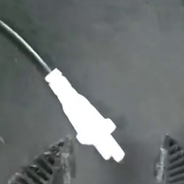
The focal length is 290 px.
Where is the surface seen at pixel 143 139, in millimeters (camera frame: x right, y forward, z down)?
(29, 161, 27)

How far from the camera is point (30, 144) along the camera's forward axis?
16.0 centimetres

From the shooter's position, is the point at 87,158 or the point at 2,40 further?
the point at 87,158

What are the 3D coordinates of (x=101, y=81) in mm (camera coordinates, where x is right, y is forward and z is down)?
(5, 149, -5)

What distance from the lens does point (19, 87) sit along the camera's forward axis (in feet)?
0.49

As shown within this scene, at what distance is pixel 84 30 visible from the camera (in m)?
0.14

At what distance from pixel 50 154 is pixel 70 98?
4.1 centimetres

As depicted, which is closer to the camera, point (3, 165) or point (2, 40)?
point (2, 40)

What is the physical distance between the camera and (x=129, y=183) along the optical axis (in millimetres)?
170

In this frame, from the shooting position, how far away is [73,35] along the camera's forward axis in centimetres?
14.2

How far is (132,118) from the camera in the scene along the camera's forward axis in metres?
0.16

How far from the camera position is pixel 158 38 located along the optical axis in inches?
5.64

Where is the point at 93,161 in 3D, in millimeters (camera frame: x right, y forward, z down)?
(1, 164, 40)

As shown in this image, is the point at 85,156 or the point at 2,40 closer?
the point at 2,40

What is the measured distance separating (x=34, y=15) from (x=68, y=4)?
0.02 metres

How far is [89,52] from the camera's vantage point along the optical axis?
0.14 metres

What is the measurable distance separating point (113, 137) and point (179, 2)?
76 millimetres

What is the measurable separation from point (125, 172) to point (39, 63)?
0.08m

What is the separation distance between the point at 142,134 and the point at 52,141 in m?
0.05

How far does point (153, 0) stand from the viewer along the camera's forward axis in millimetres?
138
